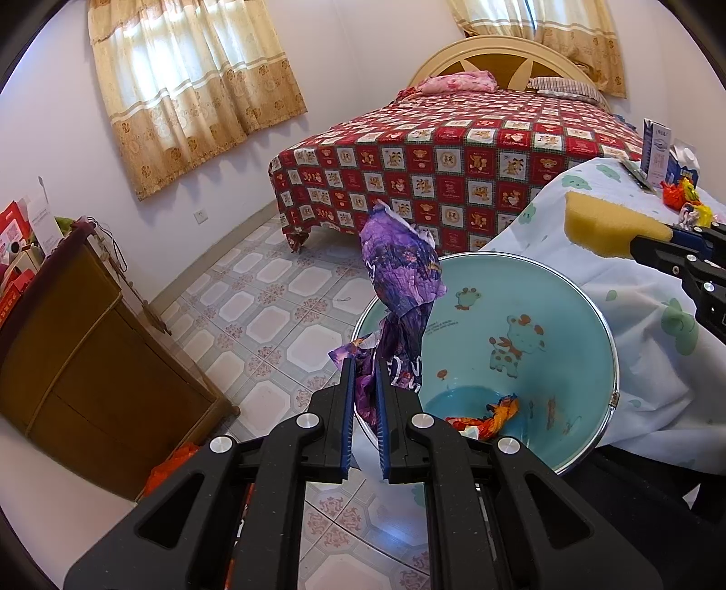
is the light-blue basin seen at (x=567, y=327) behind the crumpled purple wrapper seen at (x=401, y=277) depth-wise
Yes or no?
yes

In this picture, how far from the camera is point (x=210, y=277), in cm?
Looks like 167.9cm.

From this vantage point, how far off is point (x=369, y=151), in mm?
Looks like 861mm.

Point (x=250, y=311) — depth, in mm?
1297mm.

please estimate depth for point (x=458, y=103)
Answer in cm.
119.5cm or so.

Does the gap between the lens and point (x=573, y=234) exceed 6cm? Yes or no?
yes

